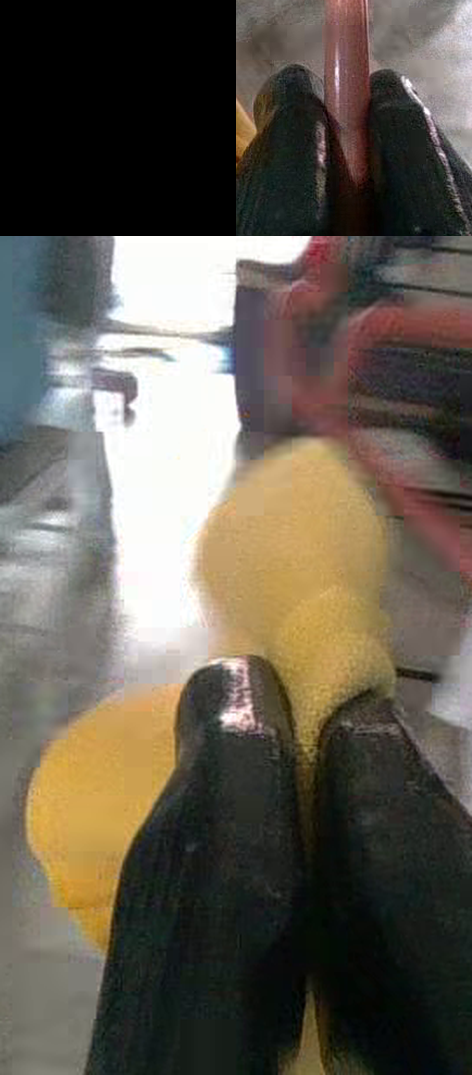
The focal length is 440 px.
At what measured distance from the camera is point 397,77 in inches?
3.60

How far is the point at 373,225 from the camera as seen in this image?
0.071 m

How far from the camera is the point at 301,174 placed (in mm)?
62

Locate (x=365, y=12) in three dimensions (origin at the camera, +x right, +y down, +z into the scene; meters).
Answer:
(0.002, -0.022, 0.091)

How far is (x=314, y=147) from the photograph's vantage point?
6.7 cm

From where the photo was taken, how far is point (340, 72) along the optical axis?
0.083 m

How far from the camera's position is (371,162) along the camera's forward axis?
0.242ft

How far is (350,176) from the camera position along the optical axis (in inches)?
2.92

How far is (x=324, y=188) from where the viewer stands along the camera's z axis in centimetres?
6.2

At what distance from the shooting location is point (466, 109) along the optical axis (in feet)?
3.645
